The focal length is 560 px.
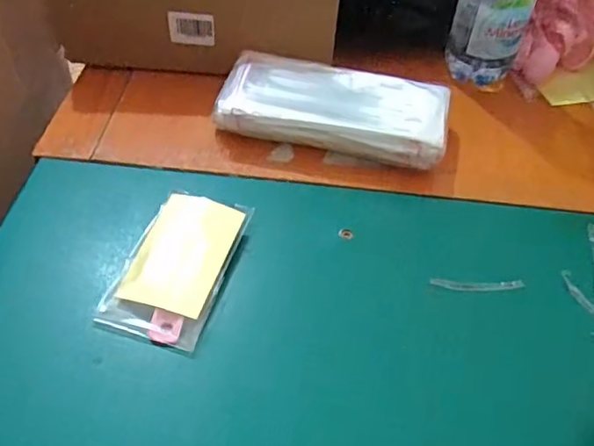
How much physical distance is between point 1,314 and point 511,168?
41.3 cm

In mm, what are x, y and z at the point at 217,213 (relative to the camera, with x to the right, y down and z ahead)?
(-59, -7, 417)

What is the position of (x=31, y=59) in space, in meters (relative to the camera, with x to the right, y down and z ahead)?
(-0.257, -0.158, 0.545)

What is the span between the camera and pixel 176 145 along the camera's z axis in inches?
18.81

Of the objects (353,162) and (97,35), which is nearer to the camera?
(353,162)

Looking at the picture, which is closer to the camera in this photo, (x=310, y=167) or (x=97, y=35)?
(x=310, y=167)

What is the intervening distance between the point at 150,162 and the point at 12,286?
146 millimetres

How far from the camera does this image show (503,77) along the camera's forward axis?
0.556m

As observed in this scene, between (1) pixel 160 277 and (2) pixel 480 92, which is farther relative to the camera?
(2) pixel 480 92

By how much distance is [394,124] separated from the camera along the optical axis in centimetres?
45.7

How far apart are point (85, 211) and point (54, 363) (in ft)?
0.397

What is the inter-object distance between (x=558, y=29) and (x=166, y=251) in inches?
17.07

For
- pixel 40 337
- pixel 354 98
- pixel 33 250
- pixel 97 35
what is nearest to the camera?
pixel 40 337

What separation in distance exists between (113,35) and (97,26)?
17mm

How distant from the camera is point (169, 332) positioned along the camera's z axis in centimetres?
36.2

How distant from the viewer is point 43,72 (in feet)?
1.862

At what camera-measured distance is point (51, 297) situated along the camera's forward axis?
1.246 feet

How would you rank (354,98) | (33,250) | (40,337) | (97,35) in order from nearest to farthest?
(40,337) → (33,250) → (354,98) → (97,35)

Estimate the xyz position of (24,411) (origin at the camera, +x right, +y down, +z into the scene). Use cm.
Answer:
(-16.8, 11.6, 34.6)

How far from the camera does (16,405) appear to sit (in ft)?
1.128

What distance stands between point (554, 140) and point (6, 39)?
0.509m

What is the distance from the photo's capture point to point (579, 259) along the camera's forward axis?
0.419 metres

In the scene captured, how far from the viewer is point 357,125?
0.452 meters
